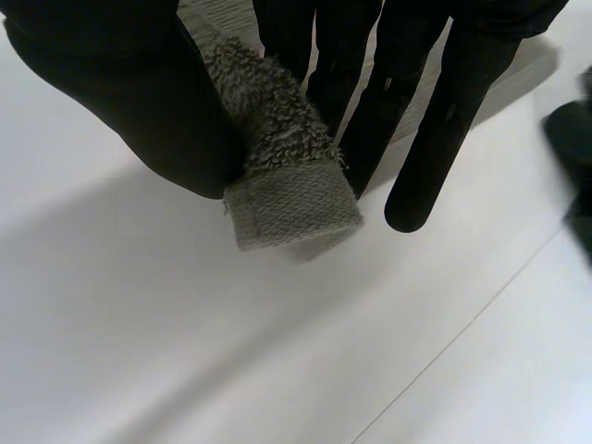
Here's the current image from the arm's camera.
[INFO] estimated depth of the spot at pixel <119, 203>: 16.9 centimetres
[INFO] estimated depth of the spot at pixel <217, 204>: 18.3 centimetres
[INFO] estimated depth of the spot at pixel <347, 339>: 19.3 centimetres
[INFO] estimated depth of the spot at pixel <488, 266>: 23.3 centimetres
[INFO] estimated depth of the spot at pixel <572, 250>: 25.4 centimetres
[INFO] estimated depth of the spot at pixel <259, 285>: 18.5 centimetres
